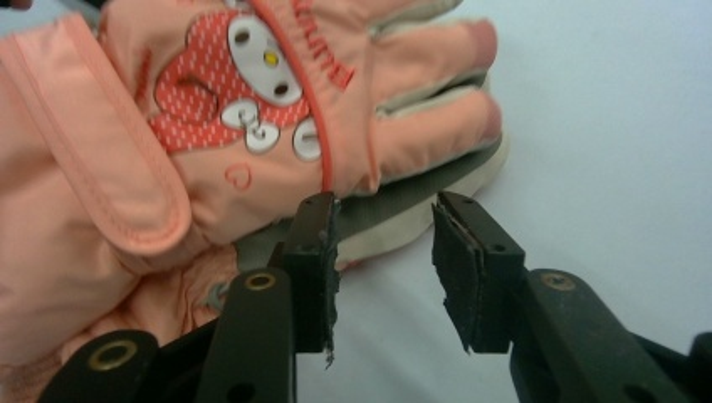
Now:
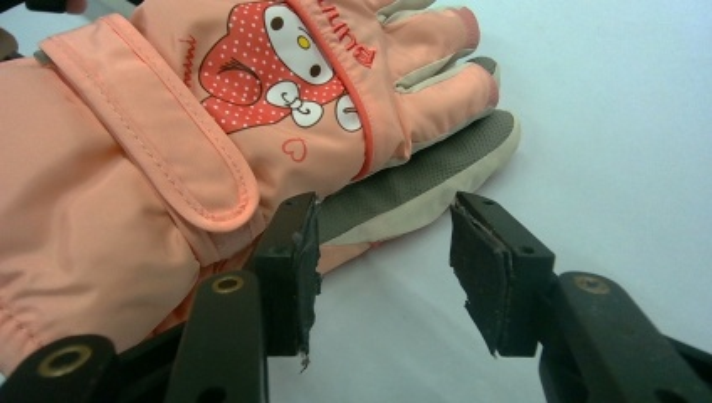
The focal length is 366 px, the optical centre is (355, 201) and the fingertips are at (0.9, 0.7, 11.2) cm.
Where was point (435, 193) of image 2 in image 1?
[417, 211]
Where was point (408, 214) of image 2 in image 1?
[392, 230]
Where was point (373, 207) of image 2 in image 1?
[348, 227]
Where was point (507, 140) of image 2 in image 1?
[495, 155]
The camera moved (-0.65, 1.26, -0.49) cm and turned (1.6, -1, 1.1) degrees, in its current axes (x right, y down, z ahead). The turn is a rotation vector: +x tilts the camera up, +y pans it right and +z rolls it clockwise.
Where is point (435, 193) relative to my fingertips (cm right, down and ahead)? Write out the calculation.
Match in image 1: (417, 211)
Lens distortion: small
Corrected for the turn = (417, 211) rotated by (-1.6, 1, -1.1) degrees = (424, 220)
Disparity in y = 220 - 193 = 27 px
Pixels from centre = 220 - 201 = 19 px
Depth = (focal length * move down - pixels from centre * move ahead) / disparity = (366 * 1.26 - 19 * (-0.49)) / 27 = (461.16 - (-9.31)) / 27 = 470.47 / 27 = 17.4 cm
Right of the camera = (x - centre x) * depth / focal length = (435 - 355) * 17.4 / 366 = 3.8 cm
Down from the camera = (y - centre y) * depth / focal length = (193 - 201) * 17.4 / 366 = -0.4 cm
From the fingertips = (right, down, depth) - fingertips = (3.8, -0.4, 17.4) - (0.9, 0.7, 11.2) = (2.9, -1.1, 6.2) cm
Between the fingers? no
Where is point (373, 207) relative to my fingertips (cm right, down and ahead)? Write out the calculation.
Match in image 1: (348, 227)
Lens distortion: small
Corrected for the turn = (348, 227) rotated by (-1.6, 1, -1.1) degrees = (355, 237)
Disparity in y = 237 - 207 = 30 px
Pixels from centre = 237 - 201 = 36 px
Depth = (focal length * move down - pixels from centre * move ahead) / disparity = (366 * 1.26 - 36 * (-0.49)) / 30 = (461.16 - (-17.64)) / 30 = 478.8 / 30 = 16.0 cm
Right of the camera = (x - centre x) * depth / focal length = (373 - 355) * 16.0 / 366 = 0.8 cm
Down from the camera = (y - centre y) * depth / focal length = (207 - 201) * 16.0 / 366 = 0.3 cm
From the fingertips = (right, down, depth) - fingertips = (0.8, 0.3, 16.0) - (0.9, 0.7, 11.2) = (-0.1, -0.4, 4.8) cm
Between the fingers? no
